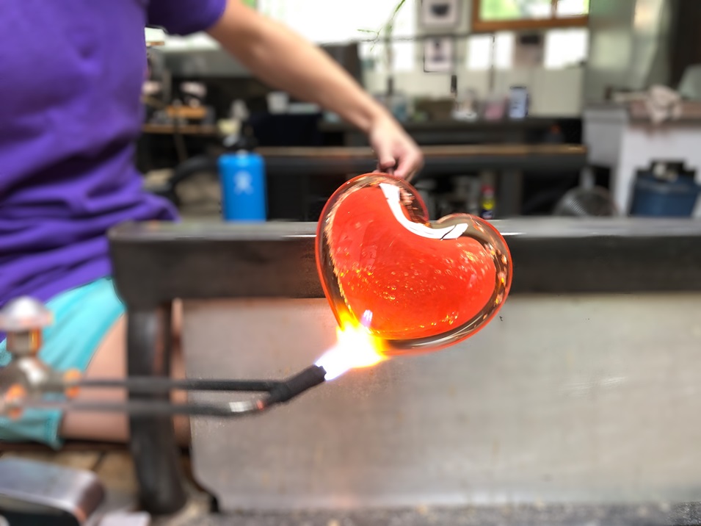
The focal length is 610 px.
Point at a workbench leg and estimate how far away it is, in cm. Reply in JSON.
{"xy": [153, 428], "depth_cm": 71.0}
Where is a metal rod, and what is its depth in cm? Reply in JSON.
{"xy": [149, 408], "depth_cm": 47.1}
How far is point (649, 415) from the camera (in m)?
0.789
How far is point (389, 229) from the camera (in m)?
0.502
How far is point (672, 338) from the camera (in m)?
0.725
